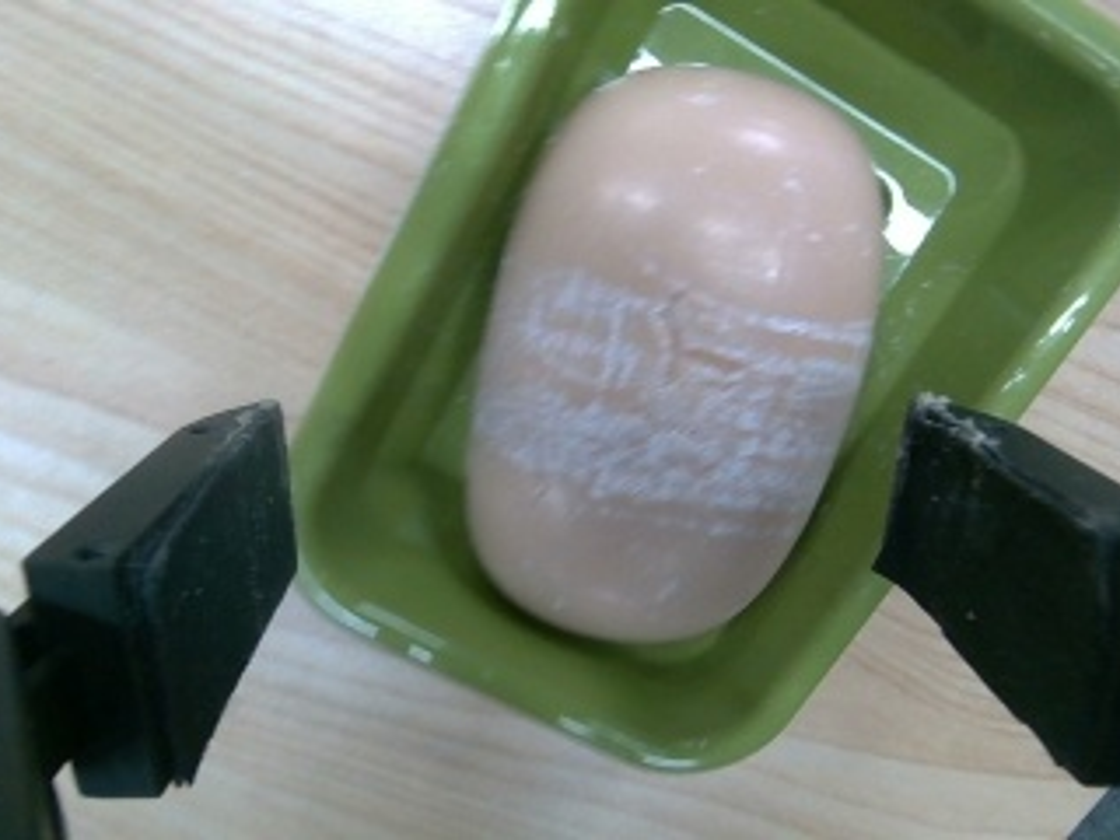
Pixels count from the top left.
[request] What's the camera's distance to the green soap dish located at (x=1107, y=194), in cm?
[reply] 10.6 cm from the camera.
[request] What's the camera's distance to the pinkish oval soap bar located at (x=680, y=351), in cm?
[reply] 10.7 cm from the camera.
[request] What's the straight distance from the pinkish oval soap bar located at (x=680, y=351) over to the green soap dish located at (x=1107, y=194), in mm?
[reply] 64 mm or so.
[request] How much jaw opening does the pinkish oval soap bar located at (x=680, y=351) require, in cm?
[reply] I'd say 5.5 cm.
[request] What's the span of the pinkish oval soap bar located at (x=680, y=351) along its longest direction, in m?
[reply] About 0.087 m.
